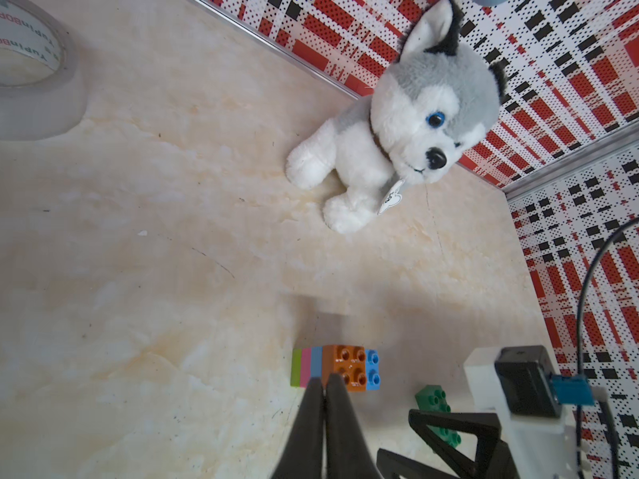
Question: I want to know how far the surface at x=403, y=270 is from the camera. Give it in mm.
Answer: 408 mm

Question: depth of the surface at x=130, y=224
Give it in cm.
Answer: 24 cm

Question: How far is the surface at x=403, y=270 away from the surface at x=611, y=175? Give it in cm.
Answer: 62 cm

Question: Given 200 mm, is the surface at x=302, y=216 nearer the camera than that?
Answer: No

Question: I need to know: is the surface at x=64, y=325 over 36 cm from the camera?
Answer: No

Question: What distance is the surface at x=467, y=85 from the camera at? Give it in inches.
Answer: 9 in

